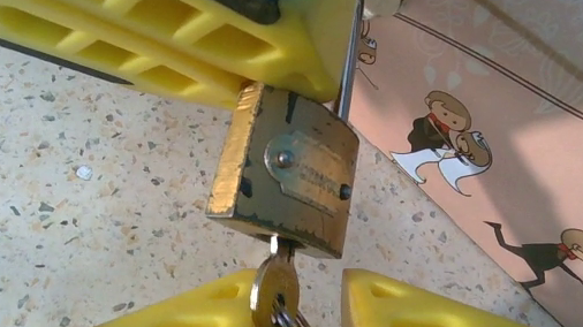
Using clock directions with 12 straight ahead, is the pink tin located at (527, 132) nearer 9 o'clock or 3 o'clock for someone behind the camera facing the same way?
3 o'clock
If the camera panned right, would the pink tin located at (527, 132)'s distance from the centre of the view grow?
no
